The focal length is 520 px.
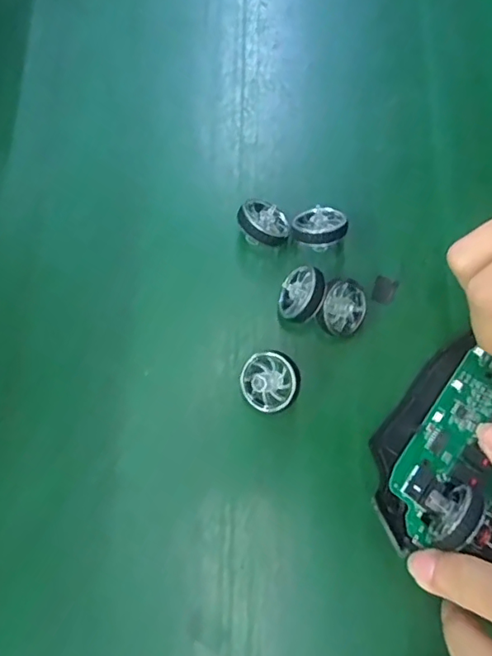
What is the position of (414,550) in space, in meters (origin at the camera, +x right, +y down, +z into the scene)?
(0.068, 0.089, 0.217)

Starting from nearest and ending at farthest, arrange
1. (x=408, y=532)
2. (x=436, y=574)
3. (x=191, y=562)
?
1. (x=436, y=574)
2. (x=408, y=532)
3. (x=191, y=562)

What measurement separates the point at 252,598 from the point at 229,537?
54 mm

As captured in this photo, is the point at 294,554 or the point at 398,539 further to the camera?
the point at 294,554

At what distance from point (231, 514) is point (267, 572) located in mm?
59

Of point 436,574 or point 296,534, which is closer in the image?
point 436,574

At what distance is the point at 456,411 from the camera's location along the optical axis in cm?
23.2

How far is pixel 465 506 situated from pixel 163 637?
30.8 cm

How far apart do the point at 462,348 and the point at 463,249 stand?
0.052m

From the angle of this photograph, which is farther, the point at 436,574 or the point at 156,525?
the point at 156,525

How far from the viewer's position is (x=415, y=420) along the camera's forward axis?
0.236m

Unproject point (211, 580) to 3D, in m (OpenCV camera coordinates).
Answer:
(-0.029, 0.215, 0.463)

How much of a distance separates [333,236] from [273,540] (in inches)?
13.72

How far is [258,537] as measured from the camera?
0.494 metres

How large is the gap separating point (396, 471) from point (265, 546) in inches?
11.79

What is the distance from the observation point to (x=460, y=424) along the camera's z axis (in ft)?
0.760

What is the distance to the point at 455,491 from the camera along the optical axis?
21.7 centimetres

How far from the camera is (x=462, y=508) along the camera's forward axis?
21.0 centimetres

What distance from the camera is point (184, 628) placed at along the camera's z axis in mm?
429

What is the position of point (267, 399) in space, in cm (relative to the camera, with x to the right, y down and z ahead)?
(0.9, 3.0, 22.9)

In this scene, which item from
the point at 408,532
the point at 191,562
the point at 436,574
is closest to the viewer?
the point at 436,574

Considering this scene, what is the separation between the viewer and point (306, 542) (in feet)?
1.626

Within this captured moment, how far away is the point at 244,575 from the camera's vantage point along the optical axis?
0.470 meters
